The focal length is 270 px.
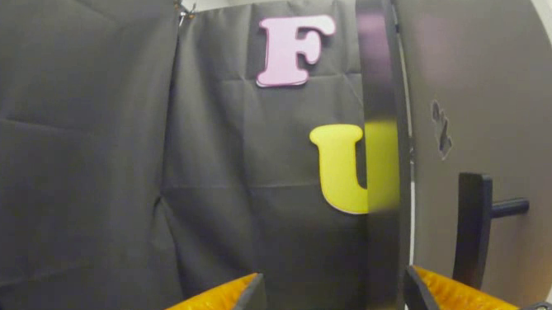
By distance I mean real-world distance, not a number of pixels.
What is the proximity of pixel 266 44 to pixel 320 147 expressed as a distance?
48.3 cm

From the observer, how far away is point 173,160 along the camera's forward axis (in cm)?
89.0

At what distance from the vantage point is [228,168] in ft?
2.86

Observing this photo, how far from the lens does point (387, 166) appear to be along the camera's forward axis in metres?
0.36

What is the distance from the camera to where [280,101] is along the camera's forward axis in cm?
87.9

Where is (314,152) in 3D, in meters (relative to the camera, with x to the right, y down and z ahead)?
(0.124, -0.010, 0.842)

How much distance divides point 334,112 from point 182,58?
64.3 centimetres

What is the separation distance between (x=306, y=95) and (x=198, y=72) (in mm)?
429

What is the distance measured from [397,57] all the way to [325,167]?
0.55 m

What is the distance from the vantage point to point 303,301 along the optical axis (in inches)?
31.90

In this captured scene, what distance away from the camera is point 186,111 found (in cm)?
91.2

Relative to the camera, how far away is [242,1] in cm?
239.7

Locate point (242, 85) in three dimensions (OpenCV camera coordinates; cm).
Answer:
(-12.7, -27.7, 90.4)

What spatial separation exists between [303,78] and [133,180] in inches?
26.76

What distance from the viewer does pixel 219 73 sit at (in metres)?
0.92

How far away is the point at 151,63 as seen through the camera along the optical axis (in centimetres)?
84.1

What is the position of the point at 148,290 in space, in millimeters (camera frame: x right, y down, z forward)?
(-425, 472, 654)

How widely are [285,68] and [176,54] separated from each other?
1.543 feet
